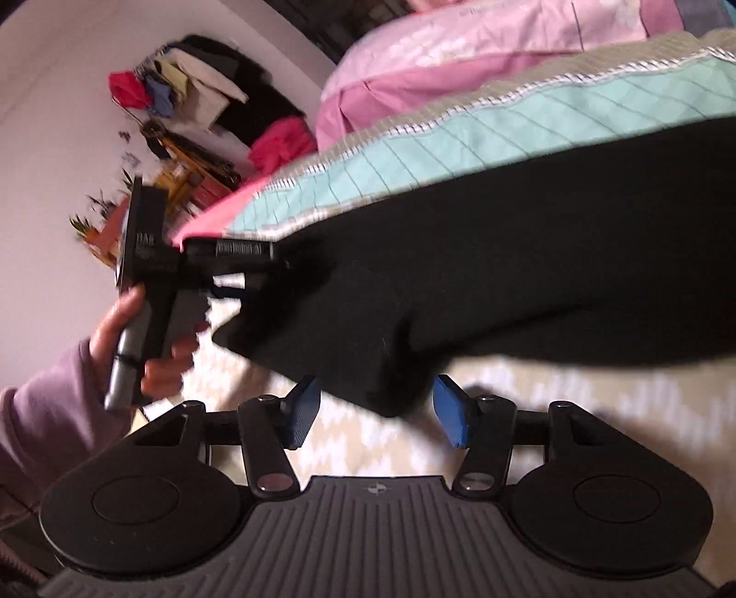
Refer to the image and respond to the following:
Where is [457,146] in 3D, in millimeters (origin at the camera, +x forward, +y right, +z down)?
(279, 76, -137)

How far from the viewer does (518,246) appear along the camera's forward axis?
0.190 m

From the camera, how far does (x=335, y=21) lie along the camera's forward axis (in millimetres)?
1392

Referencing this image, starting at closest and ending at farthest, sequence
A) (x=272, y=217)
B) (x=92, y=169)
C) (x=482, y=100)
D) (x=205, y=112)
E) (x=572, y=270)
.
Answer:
(x=572, y=270) → (x=482, y=100) → (x=272, y=217) → (x=92, y=169) → (x=205, y=112)

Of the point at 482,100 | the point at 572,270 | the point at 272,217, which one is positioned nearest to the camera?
the point at 572,270

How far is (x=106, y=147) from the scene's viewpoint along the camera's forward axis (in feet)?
4.503

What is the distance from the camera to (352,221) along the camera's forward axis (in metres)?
0.323

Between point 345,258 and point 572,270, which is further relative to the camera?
point 345,258

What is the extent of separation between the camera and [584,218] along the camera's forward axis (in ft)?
0.535

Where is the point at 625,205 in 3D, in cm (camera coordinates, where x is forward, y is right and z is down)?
(14.5, 13.8, -5.1)

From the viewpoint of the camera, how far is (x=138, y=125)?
4.774 ft

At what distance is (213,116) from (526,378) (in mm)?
2177

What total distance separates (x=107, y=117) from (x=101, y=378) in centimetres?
204.1

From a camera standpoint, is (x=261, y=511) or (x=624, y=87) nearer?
(x=261, y=511)

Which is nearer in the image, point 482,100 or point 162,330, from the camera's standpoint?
point 162,330

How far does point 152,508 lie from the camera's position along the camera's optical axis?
0.042 metres

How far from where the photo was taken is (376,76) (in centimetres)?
78.6

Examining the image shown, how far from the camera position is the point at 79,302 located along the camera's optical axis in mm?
1448

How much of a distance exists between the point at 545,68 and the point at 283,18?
6.290 ft

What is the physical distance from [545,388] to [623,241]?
0.086m

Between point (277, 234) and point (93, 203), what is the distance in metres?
1.770

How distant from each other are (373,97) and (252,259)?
75.2 centimetres

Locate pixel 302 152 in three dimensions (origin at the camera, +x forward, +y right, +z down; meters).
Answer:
(1.948, -0.428, -0.902)
